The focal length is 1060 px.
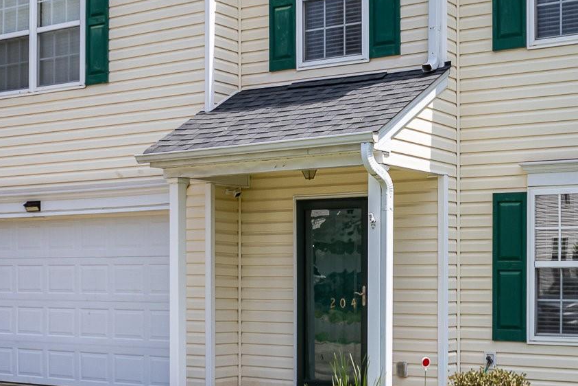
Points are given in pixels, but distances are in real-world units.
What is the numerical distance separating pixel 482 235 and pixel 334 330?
2023 millimetres

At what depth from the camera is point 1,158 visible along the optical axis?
48.2 feet

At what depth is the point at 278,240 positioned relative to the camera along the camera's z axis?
40.7 feet

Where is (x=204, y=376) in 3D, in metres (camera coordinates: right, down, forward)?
(-0.94, 2.05, 12.39)

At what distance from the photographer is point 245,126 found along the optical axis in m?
11.5

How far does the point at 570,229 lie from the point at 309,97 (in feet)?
10.4

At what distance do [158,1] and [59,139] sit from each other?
2363 millimetres

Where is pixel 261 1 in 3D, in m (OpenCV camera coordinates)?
(-0.33, -2.32, 12.84)

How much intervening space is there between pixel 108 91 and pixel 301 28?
8.91 ft

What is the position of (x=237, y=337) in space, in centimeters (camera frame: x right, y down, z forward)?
(-59, 167, 1269)

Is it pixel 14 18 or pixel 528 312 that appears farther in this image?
pixel 14 18

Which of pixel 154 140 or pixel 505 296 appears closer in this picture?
pixel 505 296

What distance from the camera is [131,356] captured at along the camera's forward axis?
43.8 feet

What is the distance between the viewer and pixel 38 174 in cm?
1422

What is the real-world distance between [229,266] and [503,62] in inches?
158

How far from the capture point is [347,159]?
399 inches

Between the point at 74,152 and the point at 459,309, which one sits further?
the point at 74,152

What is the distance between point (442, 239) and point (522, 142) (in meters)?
1.31

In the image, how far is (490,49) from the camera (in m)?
11.1

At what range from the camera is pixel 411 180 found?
11337 mm

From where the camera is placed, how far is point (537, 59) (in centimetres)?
1078
